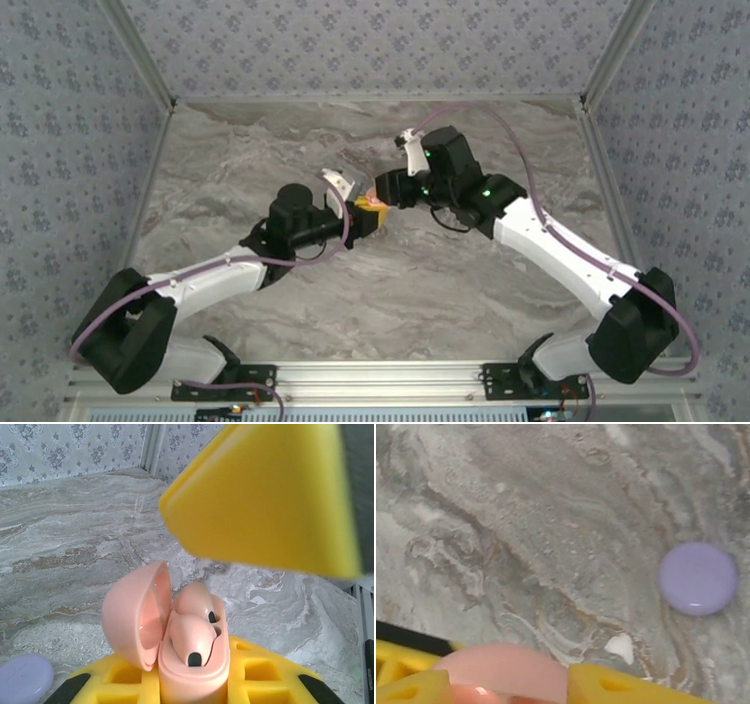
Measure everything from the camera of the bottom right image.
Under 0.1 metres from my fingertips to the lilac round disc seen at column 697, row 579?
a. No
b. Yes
a.
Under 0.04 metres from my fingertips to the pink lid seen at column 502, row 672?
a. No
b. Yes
b.
